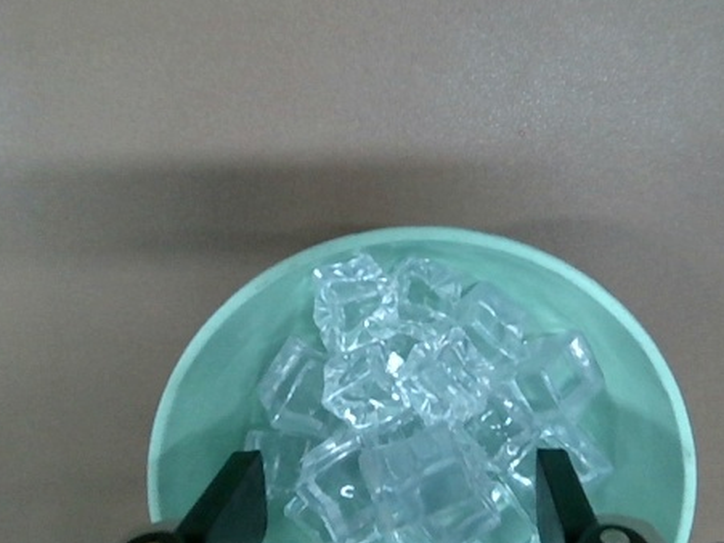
- If you want to line up with the bowl seen at column 182, row 399, is it a left or a right move?
[A] left
[B] right
- A
- The bowl seen at column 182, row 399 relative to the end effector axis, up/down, as seen from the wrist camera?
[A] up: 2.5 cm
[B] down: 2.5 cm
- A
